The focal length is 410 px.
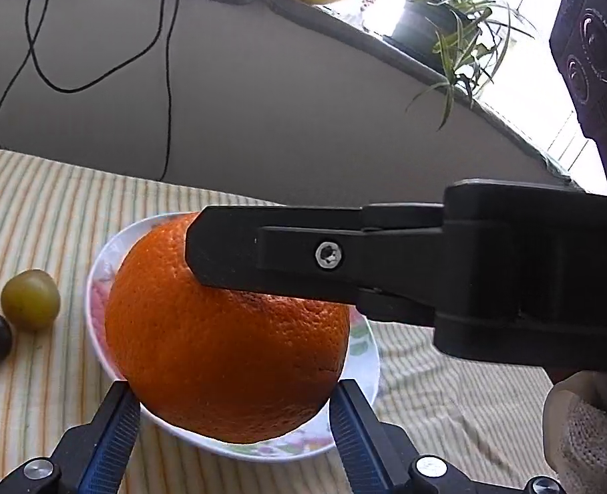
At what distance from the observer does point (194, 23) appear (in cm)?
42.1

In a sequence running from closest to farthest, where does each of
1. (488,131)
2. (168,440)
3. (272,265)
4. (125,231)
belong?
(272,265)
(168,440)
(125,231)
(488,131)

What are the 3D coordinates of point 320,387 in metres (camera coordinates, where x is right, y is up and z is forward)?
(0.005, -0.037, 0.106)

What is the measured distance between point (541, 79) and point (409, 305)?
6.452 feet

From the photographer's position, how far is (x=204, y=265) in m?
0.09

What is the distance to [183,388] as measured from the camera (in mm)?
96

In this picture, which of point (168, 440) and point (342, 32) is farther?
point (342, 32)

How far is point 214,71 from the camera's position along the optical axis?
1.541ft

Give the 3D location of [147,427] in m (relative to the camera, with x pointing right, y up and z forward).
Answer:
(-0.074, -0.088, 0.175)

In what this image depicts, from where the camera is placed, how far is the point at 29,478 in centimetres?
5.8

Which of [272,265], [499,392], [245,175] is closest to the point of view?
[272,265]

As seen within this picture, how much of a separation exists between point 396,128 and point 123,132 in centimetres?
39.3

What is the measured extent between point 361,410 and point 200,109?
0.48 metres

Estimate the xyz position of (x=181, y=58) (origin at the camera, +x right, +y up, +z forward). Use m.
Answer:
(-0.138, 0.231, 0.444)

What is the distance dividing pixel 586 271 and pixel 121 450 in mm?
104

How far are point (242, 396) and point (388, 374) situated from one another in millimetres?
217

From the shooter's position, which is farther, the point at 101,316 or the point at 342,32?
the point at 342,32

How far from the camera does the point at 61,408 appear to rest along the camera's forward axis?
6.26 inches

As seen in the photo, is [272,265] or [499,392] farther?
[499,392]

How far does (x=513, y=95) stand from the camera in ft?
5.06

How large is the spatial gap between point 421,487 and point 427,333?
1.002 ft

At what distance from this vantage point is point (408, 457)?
81mm

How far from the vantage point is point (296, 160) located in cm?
59.2
